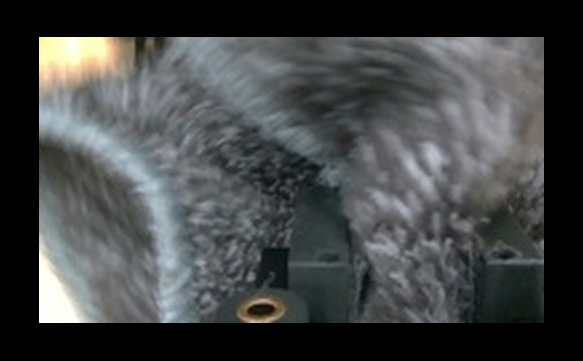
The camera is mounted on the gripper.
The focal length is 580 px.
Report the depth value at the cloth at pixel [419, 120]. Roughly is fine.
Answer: Approximately 8 cm.
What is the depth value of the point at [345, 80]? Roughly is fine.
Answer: Approximately 8 cm.
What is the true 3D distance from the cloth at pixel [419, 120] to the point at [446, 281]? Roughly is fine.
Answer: That's roughly 2 cm.
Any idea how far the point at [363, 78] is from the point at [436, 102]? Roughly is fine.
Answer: Just about 1 cm.
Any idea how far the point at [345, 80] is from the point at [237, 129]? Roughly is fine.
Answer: roughly 2 cm
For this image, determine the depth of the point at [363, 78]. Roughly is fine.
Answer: Around 8 cm.
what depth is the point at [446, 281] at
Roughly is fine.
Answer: The camera is 7 cm from the point at [446, 281].
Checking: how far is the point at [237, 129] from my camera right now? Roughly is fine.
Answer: 9 cm.
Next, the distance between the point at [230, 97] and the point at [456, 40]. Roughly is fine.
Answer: Just about 3 cm.
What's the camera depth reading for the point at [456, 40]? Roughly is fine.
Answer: Estimated at 8 cm.
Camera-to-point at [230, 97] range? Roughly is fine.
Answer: Roughly 9 cm.
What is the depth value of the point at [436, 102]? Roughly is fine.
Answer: Its depth is about 8 cm.
